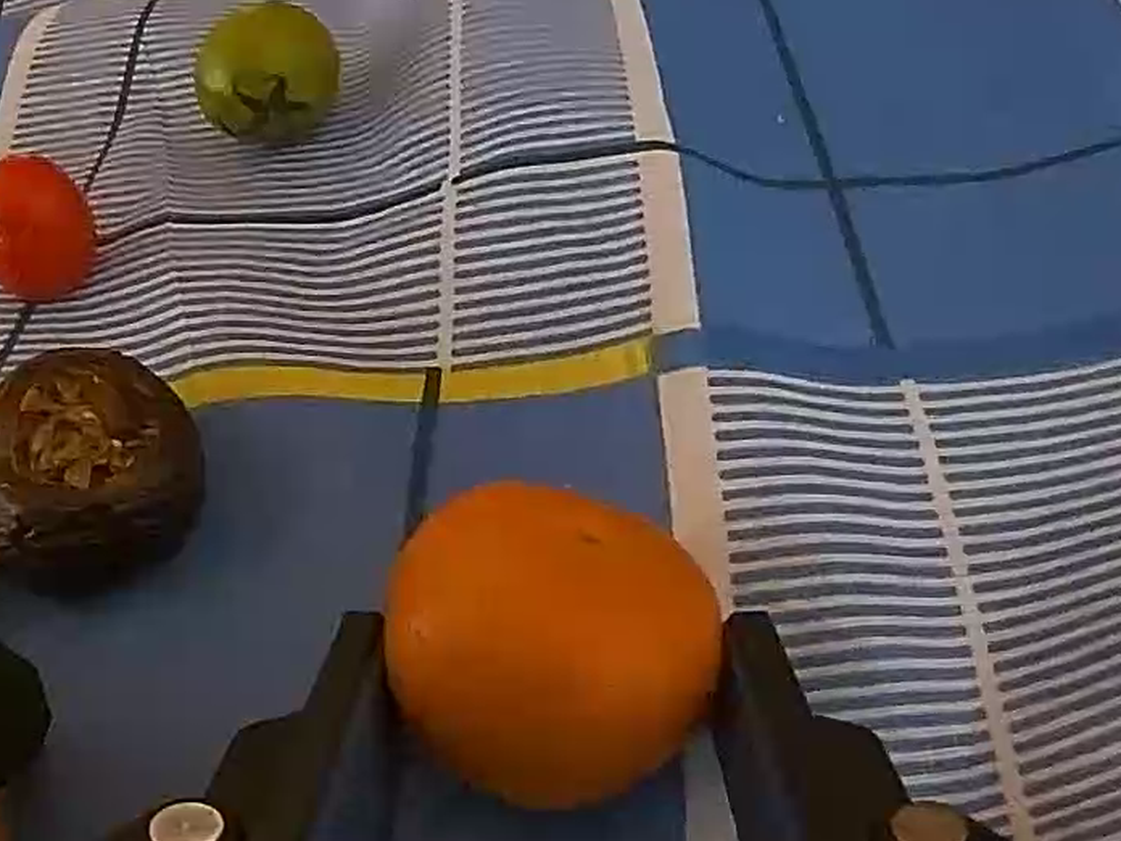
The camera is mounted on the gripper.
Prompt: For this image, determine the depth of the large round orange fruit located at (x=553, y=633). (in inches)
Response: 3.8 inches

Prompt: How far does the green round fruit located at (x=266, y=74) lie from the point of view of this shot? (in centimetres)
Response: 19.4 centimetres

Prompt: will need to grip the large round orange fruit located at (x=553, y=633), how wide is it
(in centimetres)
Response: 3.7 centimetres

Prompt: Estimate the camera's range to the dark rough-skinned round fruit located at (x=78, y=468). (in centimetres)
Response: 13.2 centimetres

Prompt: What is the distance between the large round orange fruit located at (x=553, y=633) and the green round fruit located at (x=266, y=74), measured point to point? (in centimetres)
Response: 14.4 centimetres

